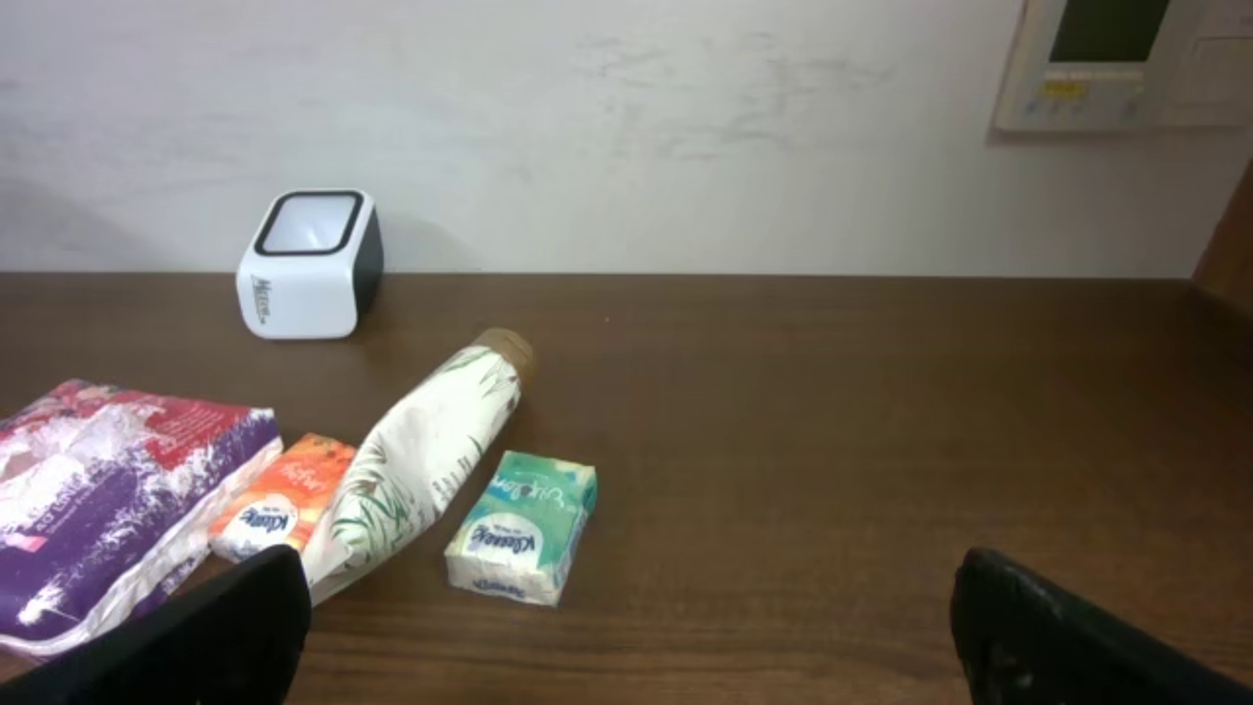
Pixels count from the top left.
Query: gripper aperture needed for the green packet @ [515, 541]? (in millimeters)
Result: 53
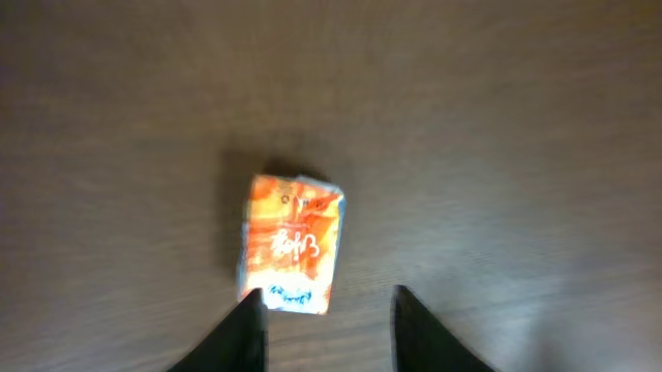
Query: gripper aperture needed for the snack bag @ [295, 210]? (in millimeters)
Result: 53
